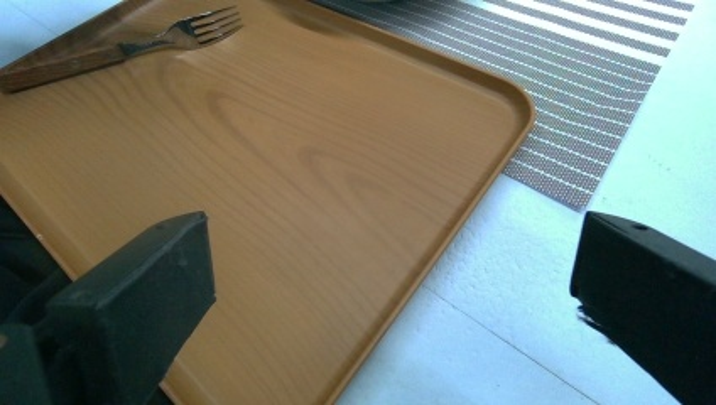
[request] Depth of the fork at pixel (127, 49) from the viewer? Roughly is fine.
[reply] About 32 cm.
[request] With the surface at (632, 345) as zero, what's the depth of the surface at (357, 31)? Roughly is fine.
[reply] The surface at (357, 31) is farther by 22 cm.
[request] What distance separates the tray at pixel (321, 184) from the camera? Roughly is fine.
[reply] It's about 23 cm away.
[request] Depth to the striped mat at pixel (591, 102), please. Roughly is fine.
[reply] That's 25 cm.
